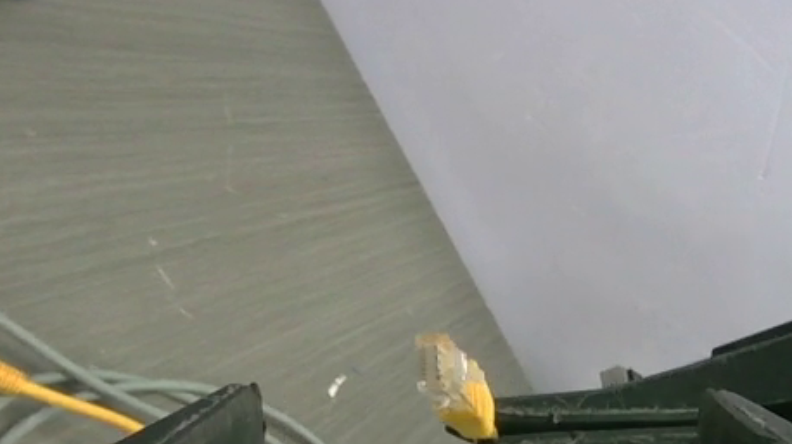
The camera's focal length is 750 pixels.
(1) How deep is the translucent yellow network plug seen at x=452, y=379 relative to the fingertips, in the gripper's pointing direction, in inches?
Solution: 0.5
